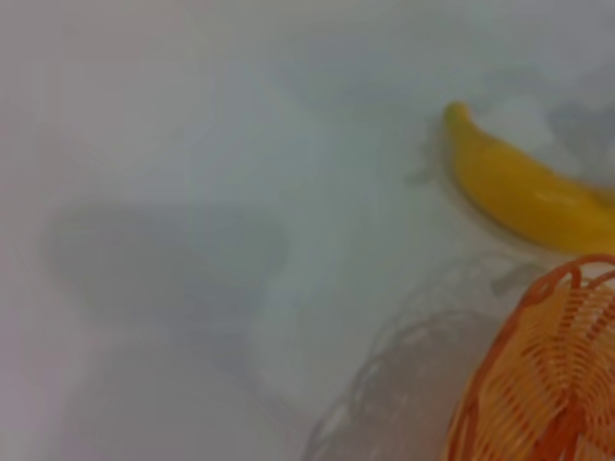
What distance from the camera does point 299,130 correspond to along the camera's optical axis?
33.0 cm

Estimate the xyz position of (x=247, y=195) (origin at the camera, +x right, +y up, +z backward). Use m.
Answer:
(-0.027, 0.019, -0.297)

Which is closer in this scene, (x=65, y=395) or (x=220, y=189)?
(x=65, y=395)

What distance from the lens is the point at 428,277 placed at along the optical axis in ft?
0.997

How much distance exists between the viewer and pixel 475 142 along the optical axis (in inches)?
12.99

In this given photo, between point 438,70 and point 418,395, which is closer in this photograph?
point 418,395

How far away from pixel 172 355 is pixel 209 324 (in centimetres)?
2.1

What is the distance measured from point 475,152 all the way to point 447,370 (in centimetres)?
12.3

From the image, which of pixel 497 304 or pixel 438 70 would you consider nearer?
pixel 497 304

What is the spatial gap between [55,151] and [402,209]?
0.587ft

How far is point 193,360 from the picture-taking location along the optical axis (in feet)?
0.810

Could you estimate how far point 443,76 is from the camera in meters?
0.390

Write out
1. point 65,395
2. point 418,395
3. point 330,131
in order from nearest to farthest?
point 65,395
point 418,395
point 330,131

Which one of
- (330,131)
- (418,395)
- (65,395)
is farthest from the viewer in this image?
(330,131)

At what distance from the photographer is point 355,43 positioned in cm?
38.1

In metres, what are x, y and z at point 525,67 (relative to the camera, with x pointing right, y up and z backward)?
(0.160, 0.118, -0.421)

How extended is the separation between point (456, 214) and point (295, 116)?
0.107 meters

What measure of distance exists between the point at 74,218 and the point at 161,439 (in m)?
0.105

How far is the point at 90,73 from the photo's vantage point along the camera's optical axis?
1.007 ft

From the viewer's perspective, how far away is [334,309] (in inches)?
10.98

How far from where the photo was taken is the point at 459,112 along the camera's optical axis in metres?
0.348

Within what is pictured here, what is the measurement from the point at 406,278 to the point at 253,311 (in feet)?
0.276

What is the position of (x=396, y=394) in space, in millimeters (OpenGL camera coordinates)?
(43, -73, -265)
